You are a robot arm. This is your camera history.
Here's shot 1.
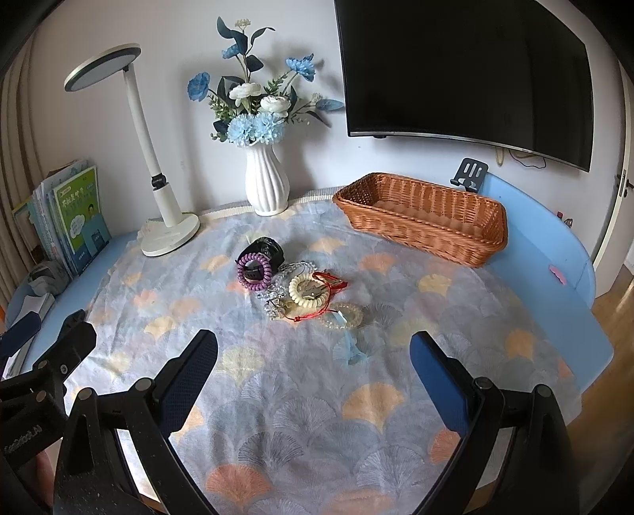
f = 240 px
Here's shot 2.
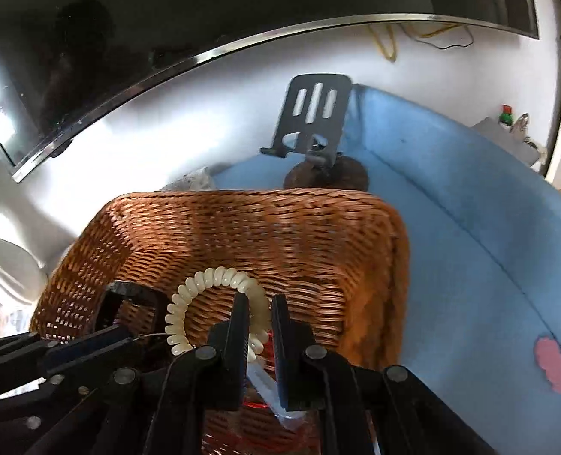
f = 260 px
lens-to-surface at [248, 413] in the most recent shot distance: 0.122 m
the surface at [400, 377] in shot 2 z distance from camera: 0.064 m
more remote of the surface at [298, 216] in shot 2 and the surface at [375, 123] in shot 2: The surface at [375, 123] in shot 2
